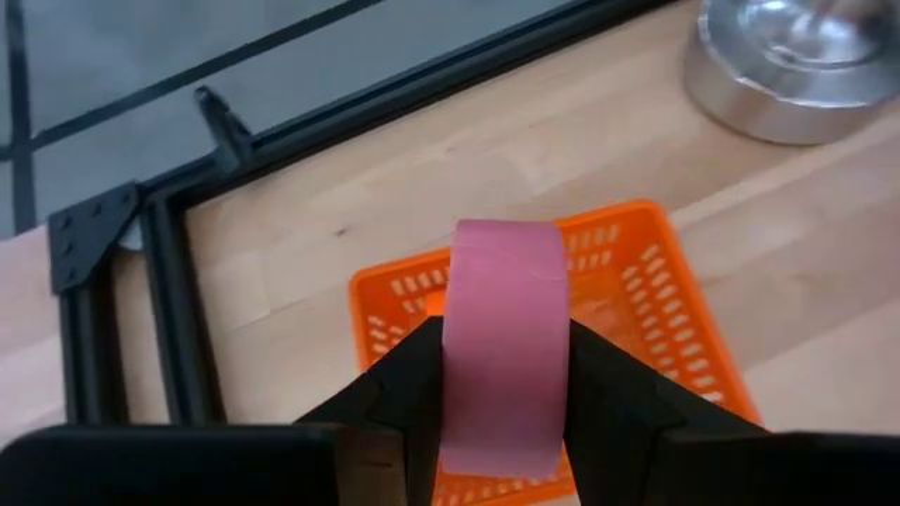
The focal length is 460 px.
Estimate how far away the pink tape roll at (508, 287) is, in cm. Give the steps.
Physical size ≈ 5.2 cm
Edges: (501, 476), (510, 223)
Size in the image = √((510 − 501)² + (476 − 223)²) = 253 px
Distance from the camera = focal length × physical size ÷ size in the image = 460 × 5.2 ÷ 253 = 9.5 cm
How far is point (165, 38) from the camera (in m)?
1.242
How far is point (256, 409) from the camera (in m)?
0.254
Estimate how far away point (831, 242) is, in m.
0.254
